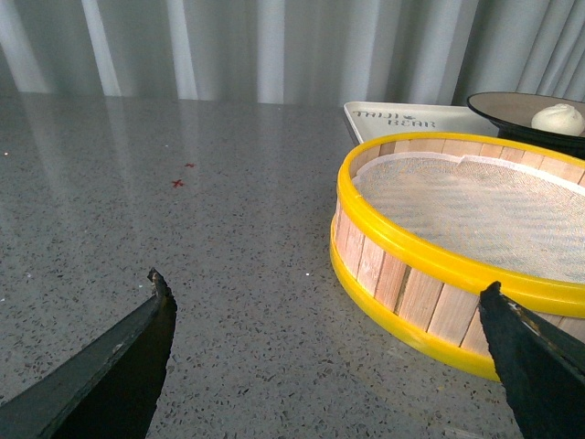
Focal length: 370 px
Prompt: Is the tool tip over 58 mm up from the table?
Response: Yep

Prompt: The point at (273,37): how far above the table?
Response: 110 mm

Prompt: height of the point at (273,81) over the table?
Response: 40 mm

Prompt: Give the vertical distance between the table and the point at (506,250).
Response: 27 mm

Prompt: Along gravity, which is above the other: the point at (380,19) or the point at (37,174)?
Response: The point at (380,19)

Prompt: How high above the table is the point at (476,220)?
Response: 28 mm

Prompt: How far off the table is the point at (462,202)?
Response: 28 mm

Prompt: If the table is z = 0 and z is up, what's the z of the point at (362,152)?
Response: 64 mm

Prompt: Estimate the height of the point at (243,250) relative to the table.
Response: 0 mm

